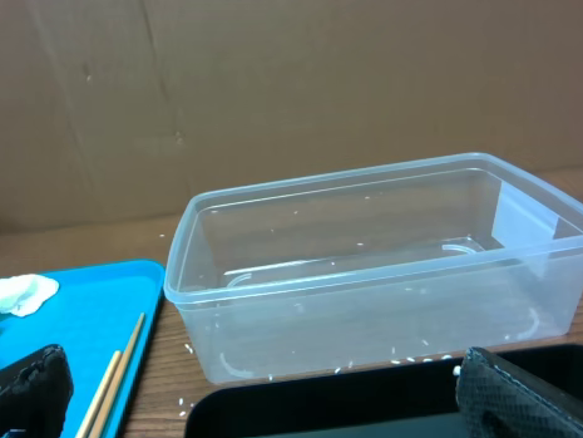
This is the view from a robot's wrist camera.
point x=572, y=378 depth from viewpoint: 272 mm
depth at point x=242, y=132: 586 mm
distance camera to point x=527, y=227: 371 mm
depth to point x=446, y=74: 559 mm
